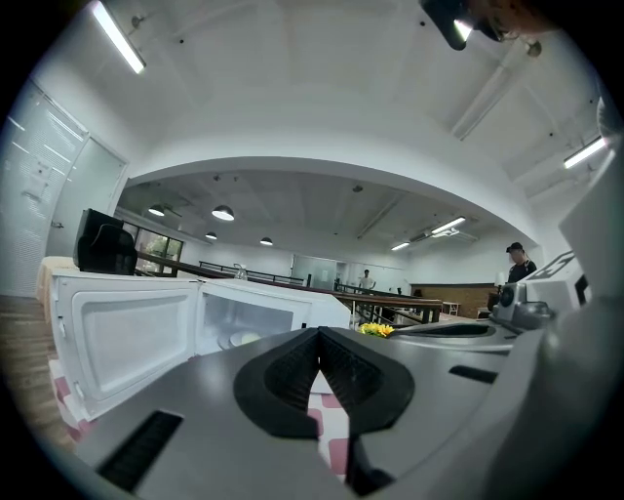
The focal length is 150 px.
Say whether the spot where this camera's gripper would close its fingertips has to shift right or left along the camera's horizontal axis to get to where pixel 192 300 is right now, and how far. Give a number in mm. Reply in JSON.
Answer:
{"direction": "left", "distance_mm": 344}

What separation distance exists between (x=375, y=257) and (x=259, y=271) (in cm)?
431.7

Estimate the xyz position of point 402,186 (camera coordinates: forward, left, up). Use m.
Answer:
(1.329, -0.919, 0.701)

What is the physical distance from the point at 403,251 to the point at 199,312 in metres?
6.268

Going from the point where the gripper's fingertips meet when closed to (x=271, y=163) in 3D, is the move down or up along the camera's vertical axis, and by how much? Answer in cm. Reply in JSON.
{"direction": "up", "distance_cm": 97.4}

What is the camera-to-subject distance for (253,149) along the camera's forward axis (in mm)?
1273

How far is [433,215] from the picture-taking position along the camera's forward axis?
338.7cm

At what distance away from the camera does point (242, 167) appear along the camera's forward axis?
1.406m

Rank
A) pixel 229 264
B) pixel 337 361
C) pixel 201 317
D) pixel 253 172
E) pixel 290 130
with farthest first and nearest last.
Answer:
1. pixel 229 264
2. pixel 253 172
3. pixel 290 130
4. pixel 201 317
5. pixel 337 361

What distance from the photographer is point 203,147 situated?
51.75 inches

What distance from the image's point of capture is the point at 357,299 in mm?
1107

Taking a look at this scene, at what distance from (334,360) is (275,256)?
528.1cm

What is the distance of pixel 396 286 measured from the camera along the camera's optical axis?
514.0 centimetres

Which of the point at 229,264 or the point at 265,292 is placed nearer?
the point at 265,292

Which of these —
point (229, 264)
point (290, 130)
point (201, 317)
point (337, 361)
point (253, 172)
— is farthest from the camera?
point (229, 264)

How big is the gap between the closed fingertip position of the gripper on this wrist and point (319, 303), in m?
0.257

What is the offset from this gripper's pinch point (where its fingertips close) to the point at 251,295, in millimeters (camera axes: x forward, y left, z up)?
(253, 175, -59)

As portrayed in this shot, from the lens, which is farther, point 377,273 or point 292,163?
point 377,273

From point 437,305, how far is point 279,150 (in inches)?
82.59

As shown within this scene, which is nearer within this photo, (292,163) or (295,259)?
(292,163)

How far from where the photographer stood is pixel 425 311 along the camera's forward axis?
1181 mm

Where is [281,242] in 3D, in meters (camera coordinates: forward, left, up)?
(5.078, 1.165, 0.357)

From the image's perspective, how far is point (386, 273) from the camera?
17.010 ft

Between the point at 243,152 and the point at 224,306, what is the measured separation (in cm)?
151.5

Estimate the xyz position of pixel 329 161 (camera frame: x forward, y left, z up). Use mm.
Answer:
(1252, -138, 861)

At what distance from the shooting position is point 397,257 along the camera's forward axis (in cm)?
525.7

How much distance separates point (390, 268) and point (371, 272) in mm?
790
